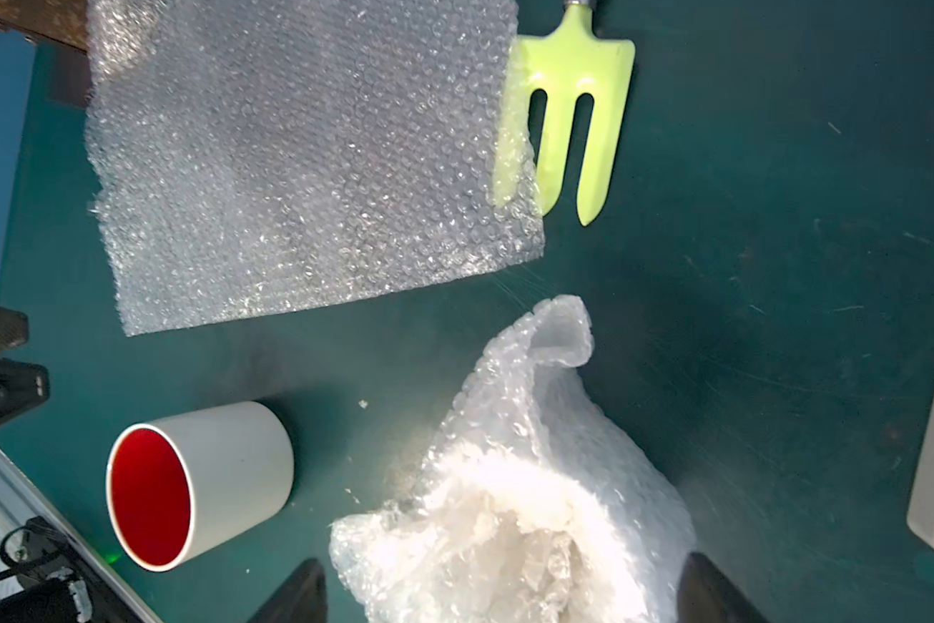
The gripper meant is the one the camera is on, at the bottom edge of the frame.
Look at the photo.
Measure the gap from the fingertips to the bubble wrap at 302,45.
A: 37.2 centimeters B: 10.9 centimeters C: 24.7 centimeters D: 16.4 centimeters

A

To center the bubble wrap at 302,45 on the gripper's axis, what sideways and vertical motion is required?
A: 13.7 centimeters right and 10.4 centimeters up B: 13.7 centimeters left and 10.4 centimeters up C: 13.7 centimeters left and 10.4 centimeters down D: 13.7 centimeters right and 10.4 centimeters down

B

